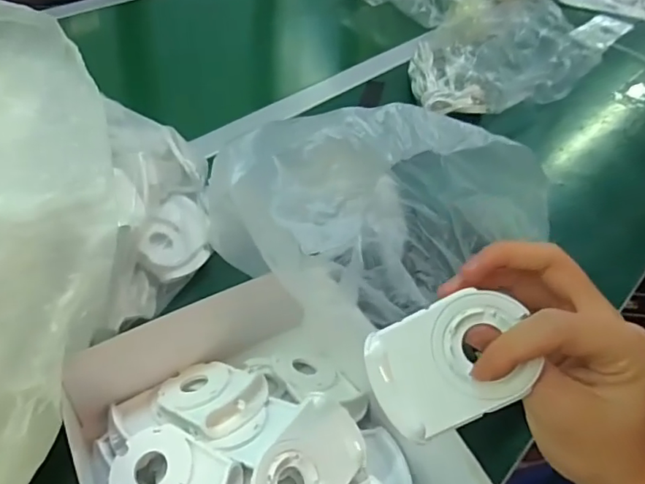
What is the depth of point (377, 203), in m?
0.343
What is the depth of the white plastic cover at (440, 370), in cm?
26.3
